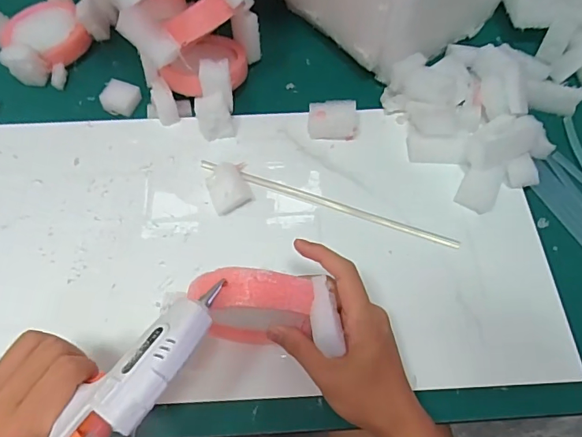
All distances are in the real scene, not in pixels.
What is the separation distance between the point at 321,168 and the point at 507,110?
0.655 feet

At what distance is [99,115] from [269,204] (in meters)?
0.23

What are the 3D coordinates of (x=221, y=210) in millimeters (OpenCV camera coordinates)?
(-69, -8, 458)

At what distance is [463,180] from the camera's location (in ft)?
1.56

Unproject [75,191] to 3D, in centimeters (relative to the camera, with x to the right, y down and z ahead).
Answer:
(-21.9, -2.8, 47.2)

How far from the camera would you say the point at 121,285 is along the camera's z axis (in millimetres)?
425

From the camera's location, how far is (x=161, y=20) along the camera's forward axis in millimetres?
437

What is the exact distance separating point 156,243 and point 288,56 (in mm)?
291

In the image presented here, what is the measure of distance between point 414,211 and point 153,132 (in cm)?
29.3

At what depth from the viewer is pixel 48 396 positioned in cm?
25.9

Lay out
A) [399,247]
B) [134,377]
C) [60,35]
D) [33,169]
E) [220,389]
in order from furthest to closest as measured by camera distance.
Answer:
[60,35] > [33,169] > [399,247] > [220,389] > [134,377]

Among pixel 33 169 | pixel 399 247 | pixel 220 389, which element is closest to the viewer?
pixel 220 389

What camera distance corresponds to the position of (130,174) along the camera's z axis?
484 mm

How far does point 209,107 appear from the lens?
0.47 meters

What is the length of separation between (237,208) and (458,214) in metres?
0.22

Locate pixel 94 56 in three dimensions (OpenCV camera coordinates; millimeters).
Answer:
(-244, -201, 574)

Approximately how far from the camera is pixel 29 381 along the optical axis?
26.5 centimetres

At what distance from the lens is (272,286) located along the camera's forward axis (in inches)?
12.15

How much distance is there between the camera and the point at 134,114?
0.53m

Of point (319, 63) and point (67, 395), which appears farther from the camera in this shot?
point (319, 63)

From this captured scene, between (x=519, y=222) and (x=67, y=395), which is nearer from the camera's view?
(x=67, y=395)

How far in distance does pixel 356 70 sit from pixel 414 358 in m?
0.34

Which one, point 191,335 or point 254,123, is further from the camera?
point 254,123
